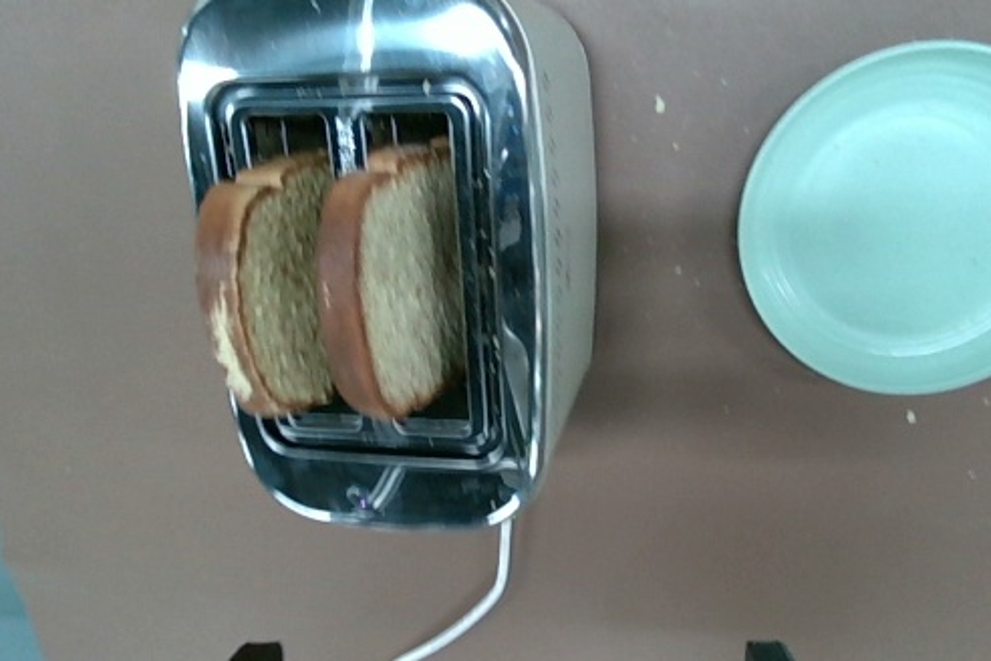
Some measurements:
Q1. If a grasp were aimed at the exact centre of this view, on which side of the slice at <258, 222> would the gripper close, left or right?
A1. Right

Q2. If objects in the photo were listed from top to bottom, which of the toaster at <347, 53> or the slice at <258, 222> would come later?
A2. The slice

